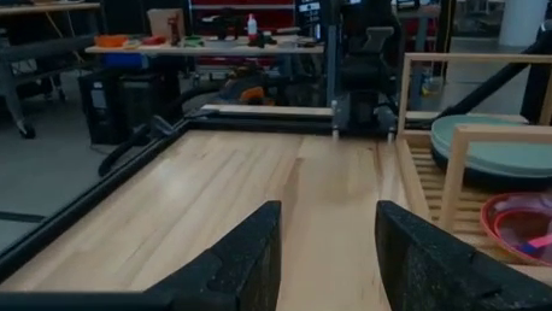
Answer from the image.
Query: Could you estimate how far pixel [275, 99] is from the camera? (in m) Reply in plain English.
Result: Pixel [275, 99] lies at roughly 2.65 m from the camera.
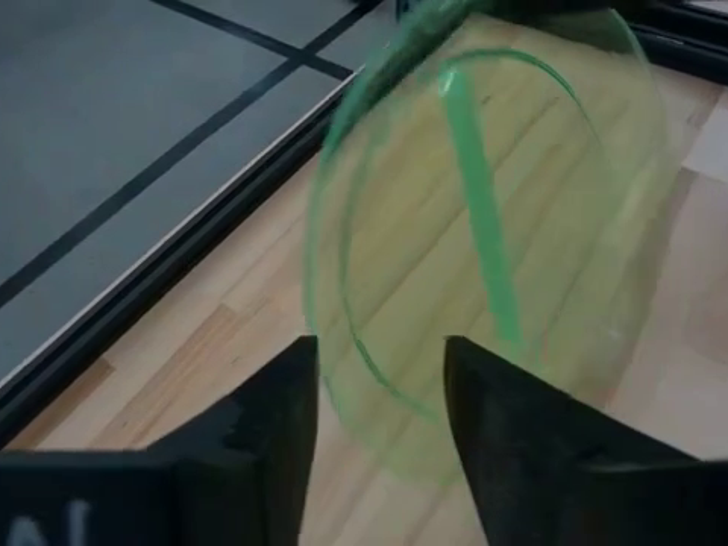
Query: Could you estimate how far pixel [680, 99] is from the camera? (in m) Reply in plain English.
Result: Pixel [680, 99] lies at roughly 0.43 m from the camera.
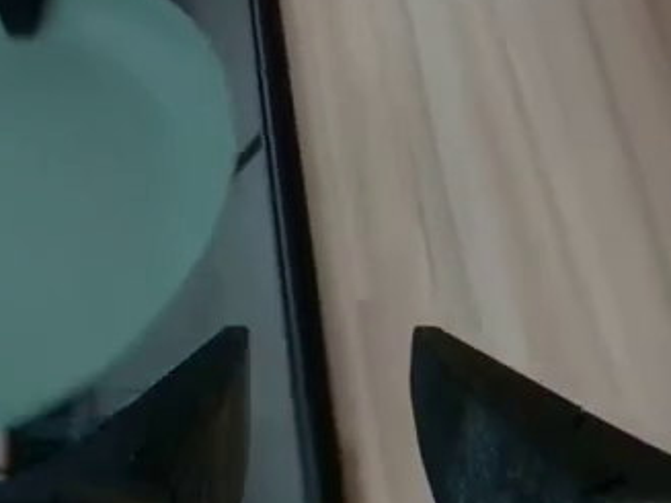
Query: Could you estimate how far pixel [622, 460] is from the camera? (in m) Reply in plain English.
Result: Pixel [622, 460] lies at roughly 0.07 m from the camera.
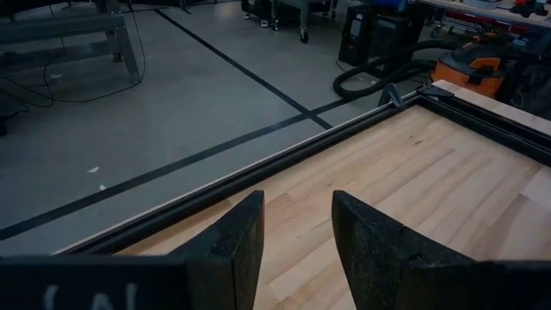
Query: Could you estimate how far pixel [214, 77] is from the camera? (in m) Reply in plain English.
Result: Pixel [214, 77] lies at roughly 2.72 m from the camera.
